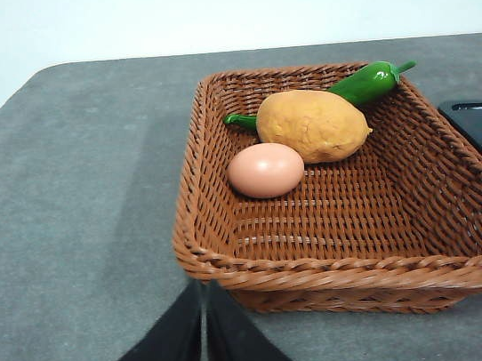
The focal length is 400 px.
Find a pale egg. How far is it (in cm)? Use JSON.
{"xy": [265, 170], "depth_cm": 30.4}
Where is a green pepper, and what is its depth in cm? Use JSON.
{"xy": [371, 80], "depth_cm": 36.7}
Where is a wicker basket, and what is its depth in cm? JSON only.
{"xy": [331, 279], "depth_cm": 19.1}
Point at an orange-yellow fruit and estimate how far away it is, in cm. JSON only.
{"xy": [312, 126], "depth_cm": 32.6}
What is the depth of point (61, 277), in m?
0.29
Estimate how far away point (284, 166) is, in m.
0.31
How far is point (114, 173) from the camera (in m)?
0.40
